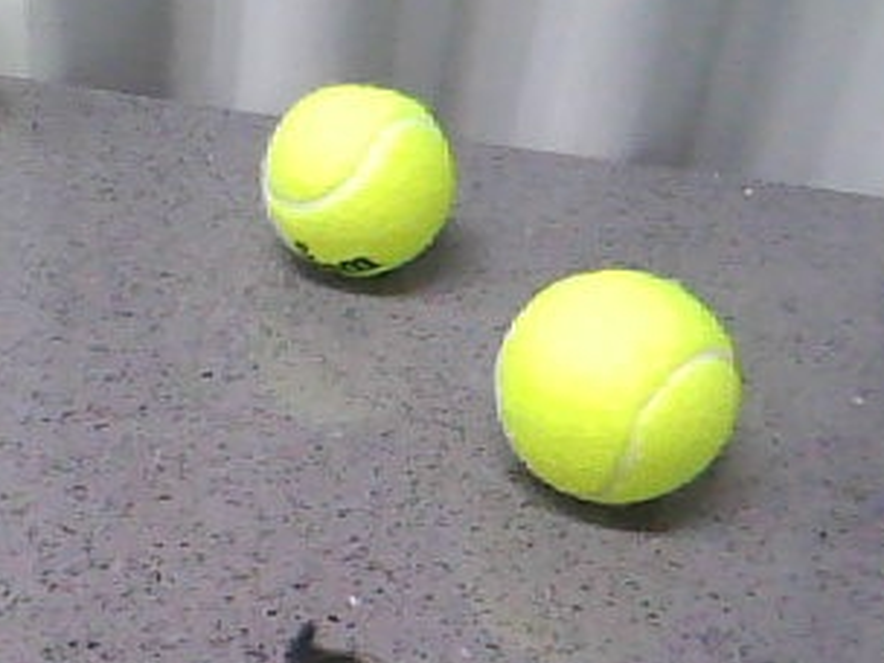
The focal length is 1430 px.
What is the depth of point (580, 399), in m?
0.385
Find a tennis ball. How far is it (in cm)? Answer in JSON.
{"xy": [615, 367], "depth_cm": 38.4}
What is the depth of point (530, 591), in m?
0.383
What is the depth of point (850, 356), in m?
0.503
